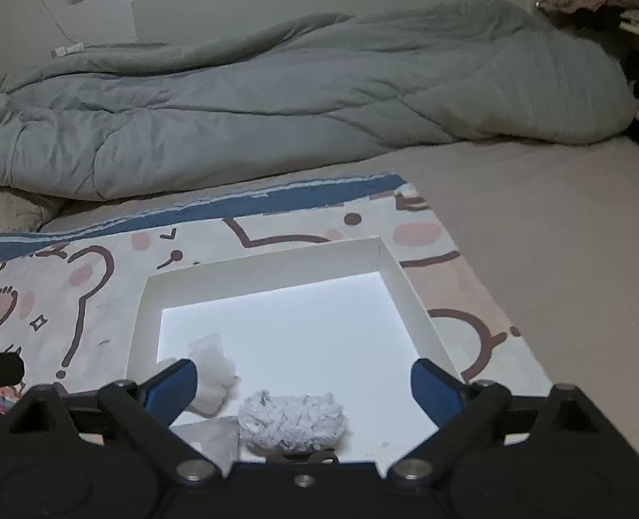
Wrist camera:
(1) How far away from the viewer does the spot at pixel (576, 252) sit?
A. 80.2 cm
B. 46.0 cm
Solution: B
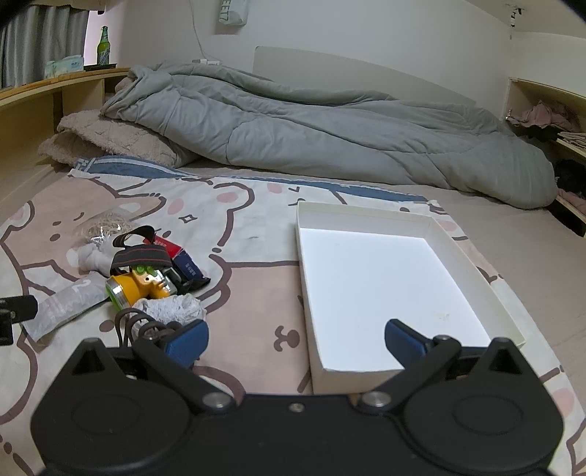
(2) How far away from the viewer does the spot at pixel (344, 295) sit?
A. 71.9 cm
B. 35.7 cm
C. 17.7 cm
Solution: B
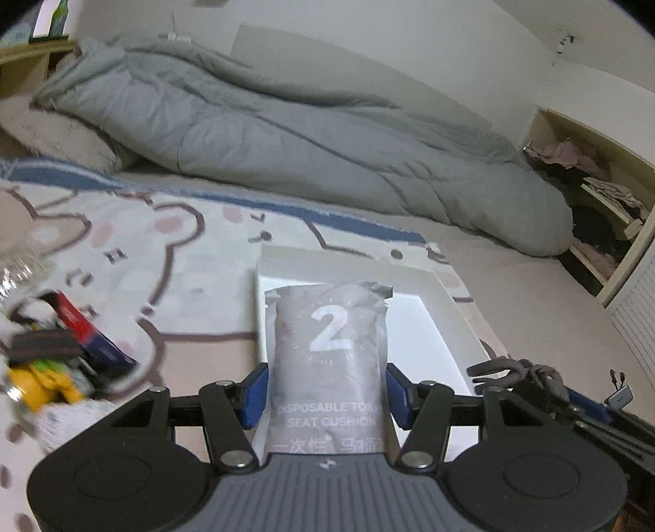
(3) How far away from the viewer does the spot at pixel (367, 480) sit?
A. 2.0 cm
B. 3.4 cm
C. 5.6 cm
D. 9.4 cm
Solution: C
